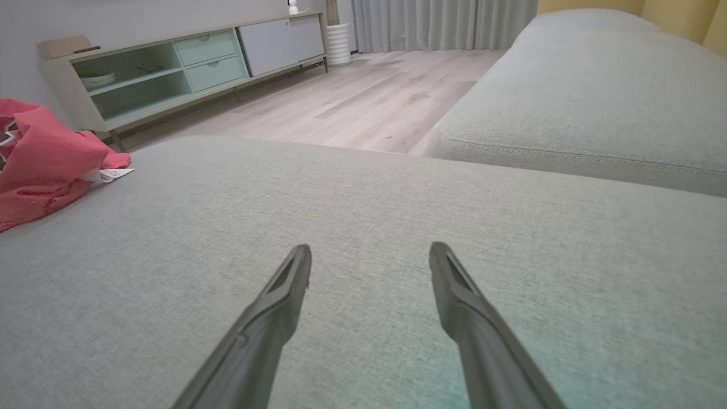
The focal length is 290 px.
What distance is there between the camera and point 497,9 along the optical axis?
289.4cm

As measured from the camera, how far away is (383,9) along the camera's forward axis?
3410mm

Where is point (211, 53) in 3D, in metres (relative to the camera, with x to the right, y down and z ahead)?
(-0.966, -0.953, 1.924)

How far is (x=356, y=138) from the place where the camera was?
4.640 ft

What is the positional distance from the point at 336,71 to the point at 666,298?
3105mm

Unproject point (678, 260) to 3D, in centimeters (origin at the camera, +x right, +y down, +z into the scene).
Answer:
(16.7, 2.9, 14.6)

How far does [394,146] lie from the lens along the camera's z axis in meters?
1.28

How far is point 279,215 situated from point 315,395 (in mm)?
140

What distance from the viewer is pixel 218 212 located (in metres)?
0.24

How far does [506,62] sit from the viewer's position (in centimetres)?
78.0

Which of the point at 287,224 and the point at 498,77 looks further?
the point at 498,77

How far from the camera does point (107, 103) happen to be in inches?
67.80

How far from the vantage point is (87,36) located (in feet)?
5.43

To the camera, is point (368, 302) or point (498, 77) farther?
point (498, 77)

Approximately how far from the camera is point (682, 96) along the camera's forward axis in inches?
15.91

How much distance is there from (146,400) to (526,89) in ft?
1.97

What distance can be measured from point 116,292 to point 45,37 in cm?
220.6

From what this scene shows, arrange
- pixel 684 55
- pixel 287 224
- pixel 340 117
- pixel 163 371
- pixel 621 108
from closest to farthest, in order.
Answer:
1. pixel 163 371
2. pixel 287 224
3. pixel 621 108
4. pixel 684 55
5. pixel 340 117

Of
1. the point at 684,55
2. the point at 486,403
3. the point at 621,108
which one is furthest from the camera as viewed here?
the point at 684,55

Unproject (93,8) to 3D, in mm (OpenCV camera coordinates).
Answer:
(-1512, -1106, 1652)

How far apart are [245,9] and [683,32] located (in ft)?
8.83

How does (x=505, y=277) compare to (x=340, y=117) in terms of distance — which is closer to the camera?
(x=505, y=277)

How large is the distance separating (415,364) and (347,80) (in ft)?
8.72
